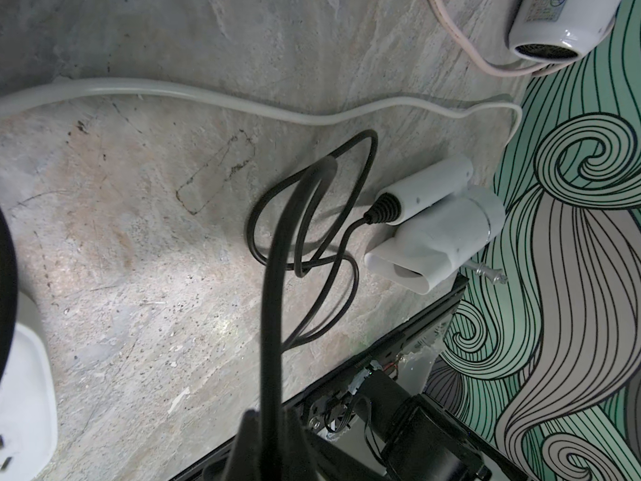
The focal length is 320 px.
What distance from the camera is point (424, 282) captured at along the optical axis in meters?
0.303

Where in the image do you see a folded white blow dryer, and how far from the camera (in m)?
(442, 226), 0.327 m

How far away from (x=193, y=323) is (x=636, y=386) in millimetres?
628

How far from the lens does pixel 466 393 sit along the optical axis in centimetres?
69.3

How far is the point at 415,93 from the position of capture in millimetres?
289

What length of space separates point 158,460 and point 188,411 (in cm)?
4.5

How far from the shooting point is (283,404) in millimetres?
335

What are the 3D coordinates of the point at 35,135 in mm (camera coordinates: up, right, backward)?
(40, -115, -111)

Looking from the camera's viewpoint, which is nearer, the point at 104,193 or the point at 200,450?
the point at 104,193

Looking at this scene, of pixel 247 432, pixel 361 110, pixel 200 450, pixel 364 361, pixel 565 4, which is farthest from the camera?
pixel 364 361

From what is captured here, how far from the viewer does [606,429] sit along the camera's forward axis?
556mm

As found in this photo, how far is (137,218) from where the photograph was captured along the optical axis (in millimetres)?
153

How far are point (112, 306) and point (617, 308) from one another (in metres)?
0.634

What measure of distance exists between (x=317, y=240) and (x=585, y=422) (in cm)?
57.9

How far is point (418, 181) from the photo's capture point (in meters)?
0.310

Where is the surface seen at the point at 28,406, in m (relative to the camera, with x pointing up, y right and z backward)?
(-0.068, -0.126, -0.118)

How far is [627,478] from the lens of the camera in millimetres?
554

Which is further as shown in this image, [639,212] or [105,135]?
[639,212]
